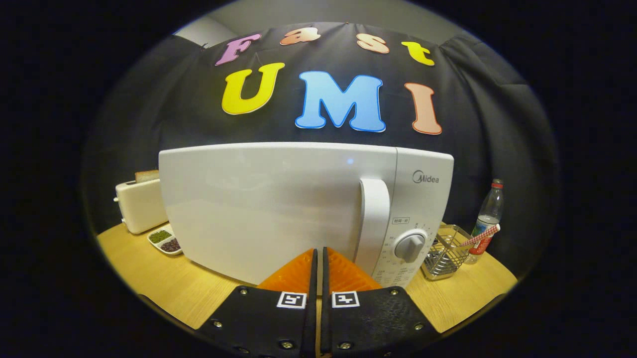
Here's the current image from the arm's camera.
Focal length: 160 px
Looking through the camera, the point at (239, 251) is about 7 in away.
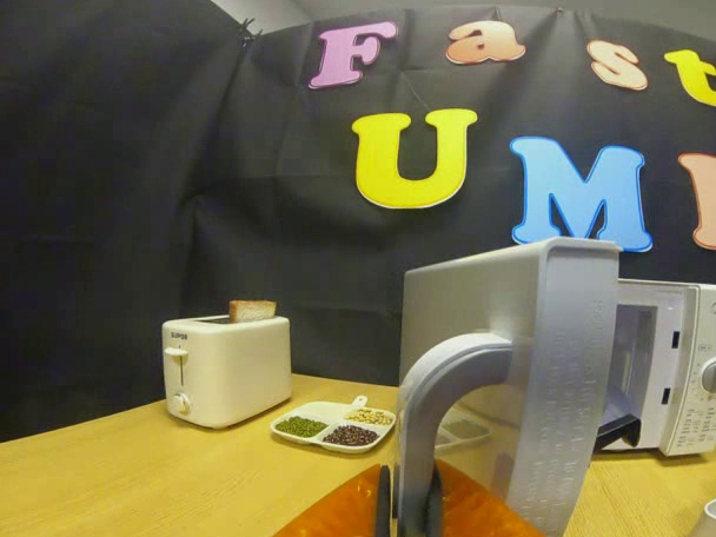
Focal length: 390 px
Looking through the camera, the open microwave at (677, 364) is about 12 in away.
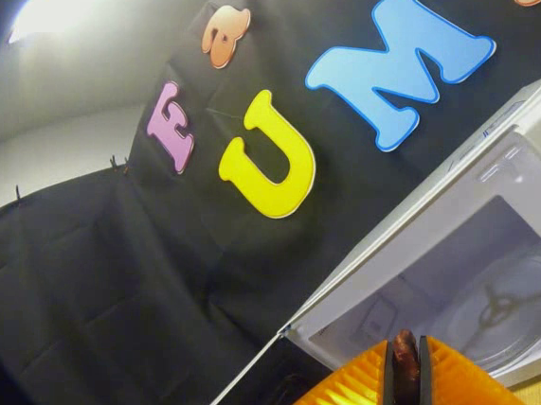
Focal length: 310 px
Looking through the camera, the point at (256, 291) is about 39 in away.
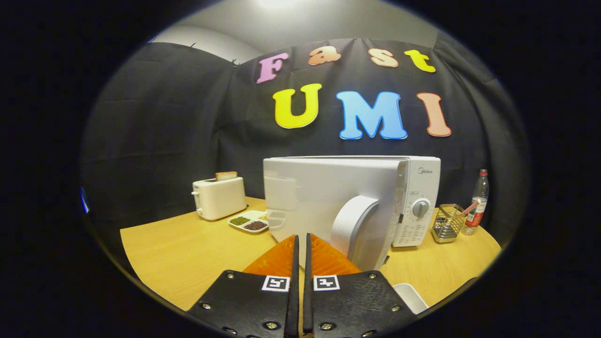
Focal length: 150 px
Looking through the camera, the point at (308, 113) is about 31 in away.
